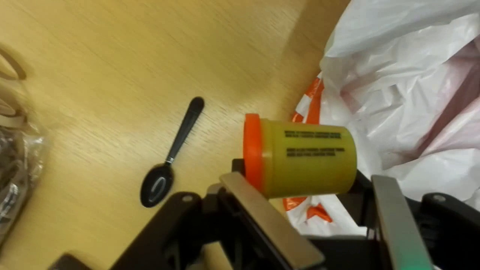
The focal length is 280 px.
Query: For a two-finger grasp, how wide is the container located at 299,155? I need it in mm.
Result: Roughly 37 mm
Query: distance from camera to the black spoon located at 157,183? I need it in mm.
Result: Roughly 346 mm
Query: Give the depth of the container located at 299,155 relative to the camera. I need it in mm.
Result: Roughly 132 mm
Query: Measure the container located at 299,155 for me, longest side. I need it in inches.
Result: Roughly 2.3 in
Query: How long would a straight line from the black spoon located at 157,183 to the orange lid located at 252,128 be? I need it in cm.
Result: Roughly 24.4 cm
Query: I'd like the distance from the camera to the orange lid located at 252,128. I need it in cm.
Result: Roughly 13.8 cm
